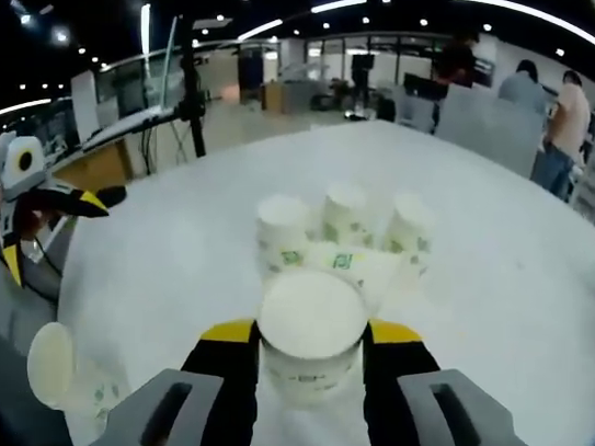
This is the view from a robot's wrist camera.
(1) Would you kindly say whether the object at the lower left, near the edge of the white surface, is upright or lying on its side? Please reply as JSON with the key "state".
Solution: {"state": "lying on its side"}
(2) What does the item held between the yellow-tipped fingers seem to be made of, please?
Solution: Paper
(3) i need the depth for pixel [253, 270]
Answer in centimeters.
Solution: 27.0
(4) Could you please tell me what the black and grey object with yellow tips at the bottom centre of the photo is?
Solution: It is a robot gripper.
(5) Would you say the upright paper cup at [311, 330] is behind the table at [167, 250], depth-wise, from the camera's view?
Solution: Nope.
